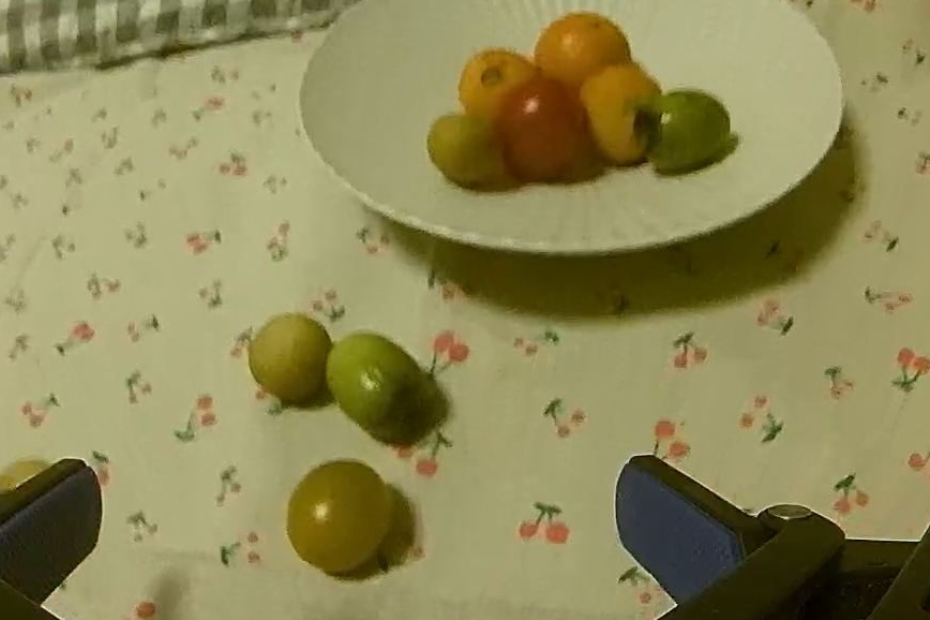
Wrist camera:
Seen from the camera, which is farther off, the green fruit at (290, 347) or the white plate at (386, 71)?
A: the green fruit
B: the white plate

B

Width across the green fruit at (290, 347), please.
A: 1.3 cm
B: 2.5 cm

B

